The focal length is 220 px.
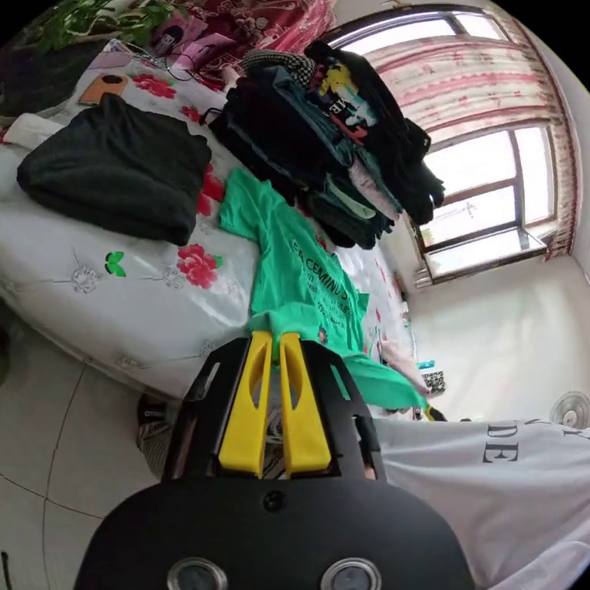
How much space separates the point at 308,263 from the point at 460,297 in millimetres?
2821

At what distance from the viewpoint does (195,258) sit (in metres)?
0.376

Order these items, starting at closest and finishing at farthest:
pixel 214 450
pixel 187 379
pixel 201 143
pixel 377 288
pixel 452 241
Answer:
pixel 214 450 < pixel 187 379 < pixel 201 143 < pixel 377 288 < pixel 452 241

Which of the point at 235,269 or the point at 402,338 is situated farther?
the point at 402,338

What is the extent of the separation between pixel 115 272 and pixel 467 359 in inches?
121.45

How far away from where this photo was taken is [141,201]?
25.5cm

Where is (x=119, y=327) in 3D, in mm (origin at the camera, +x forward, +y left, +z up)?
(232, 234, -35)

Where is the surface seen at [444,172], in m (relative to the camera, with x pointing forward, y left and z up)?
(1.950, -1.668, 1.430)

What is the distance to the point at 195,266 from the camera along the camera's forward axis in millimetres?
368

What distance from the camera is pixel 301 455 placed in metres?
0.056

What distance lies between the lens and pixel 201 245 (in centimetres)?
39.7

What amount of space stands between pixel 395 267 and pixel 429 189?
2.197 meters

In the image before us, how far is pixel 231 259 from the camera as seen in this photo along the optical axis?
45.2 centimetres

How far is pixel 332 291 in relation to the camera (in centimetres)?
79.4

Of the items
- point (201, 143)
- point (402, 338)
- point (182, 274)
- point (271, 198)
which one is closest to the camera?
point (182, 274)

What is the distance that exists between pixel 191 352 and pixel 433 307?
316.5 centimetres

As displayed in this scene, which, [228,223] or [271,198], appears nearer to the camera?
[228,223]

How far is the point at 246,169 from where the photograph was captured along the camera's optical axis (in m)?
0.625

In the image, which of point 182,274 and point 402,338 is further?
point 402,338

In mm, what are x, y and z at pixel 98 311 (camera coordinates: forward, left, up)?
(212, 255, -10)

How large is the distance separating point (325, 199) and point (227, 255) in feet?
1.900

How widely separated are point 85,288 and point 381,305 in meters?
1.576

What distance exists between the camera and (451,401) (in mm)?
1946
